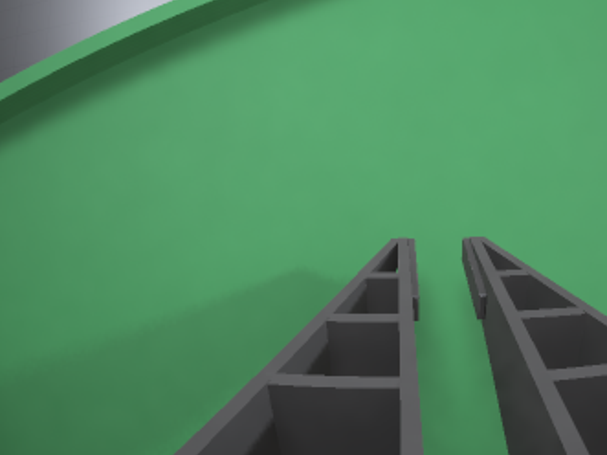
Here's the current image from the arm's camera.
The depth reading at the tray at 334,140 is 136mm.
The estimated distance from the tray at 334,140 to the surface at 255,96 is 25mm.
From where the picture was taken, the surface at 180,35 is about 141mm away.
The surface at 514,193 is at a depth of 135mm.
